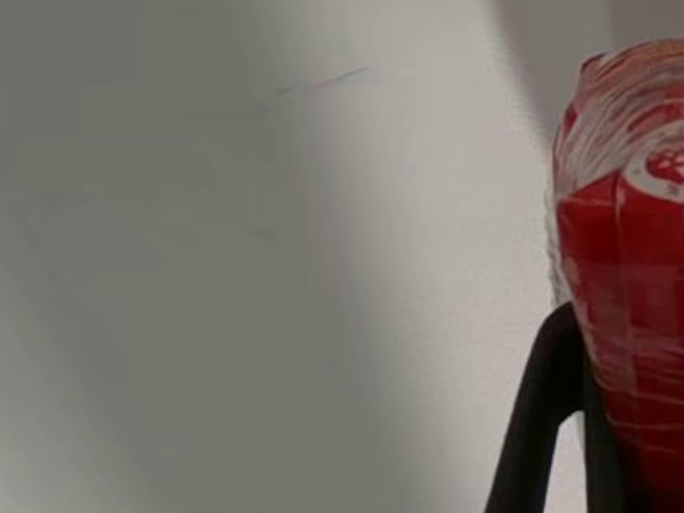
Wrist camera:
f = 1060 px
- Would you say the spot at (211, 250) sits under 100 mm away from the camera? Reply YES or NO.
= NO
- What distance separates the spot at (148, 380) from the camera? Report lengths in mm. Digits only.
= 236
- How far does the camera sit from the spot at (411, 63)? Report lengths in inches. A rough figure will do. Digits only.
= 8
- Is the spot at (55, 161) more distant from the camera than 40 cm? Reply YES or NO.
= NO
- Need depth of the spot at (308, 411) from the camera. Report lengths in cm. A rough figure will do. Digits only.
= 23
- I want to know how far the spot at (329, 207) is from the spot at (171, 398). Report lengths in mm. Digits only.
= 57
